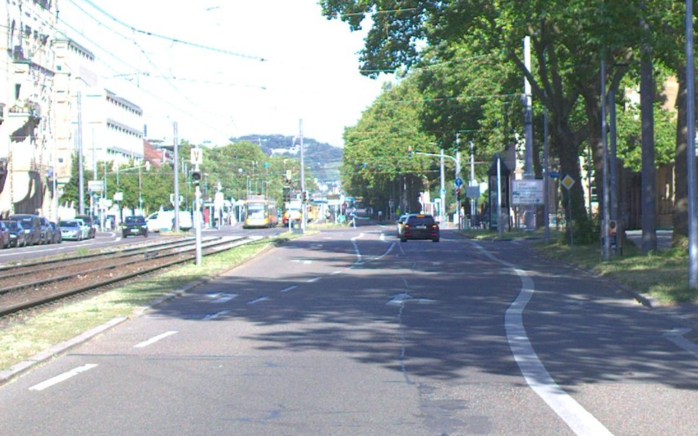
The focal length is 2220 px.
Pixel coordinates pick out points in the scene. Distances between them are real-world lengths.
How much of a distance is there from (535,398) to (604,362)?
4.73 m

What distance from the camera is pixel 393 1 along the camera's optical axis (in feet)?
238

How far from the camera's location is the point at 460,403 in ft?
59.2

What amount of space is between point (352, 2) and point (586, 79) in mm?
9826

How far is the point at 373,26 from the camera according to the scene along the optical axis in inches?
3002

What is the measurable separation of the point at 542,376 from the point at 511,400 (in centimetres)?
258

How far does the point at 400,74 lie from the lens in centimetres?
7522

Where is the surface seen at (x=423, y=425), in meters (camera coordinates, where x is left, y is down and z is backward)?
(-0.54, 1.50, -16.12)

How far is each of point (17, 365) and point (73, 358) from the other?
177 cm

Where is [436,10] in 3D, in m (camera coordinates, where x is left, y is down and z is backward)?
(-3.05, -7.21, -77.30)

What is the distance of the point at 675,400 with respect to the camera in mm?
18521

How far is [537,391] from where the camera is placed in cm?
1941

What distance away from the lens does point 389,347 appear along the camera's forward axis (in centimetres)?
2524

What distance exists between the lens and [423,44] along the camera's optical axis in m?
77.4

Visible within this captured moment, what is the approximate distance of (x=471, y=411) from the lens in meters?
17.4

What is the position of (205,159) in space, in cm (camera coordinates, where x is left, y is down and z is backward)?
(399, -162, -6199)

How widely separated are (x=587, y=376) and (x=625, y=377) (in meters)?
0.39
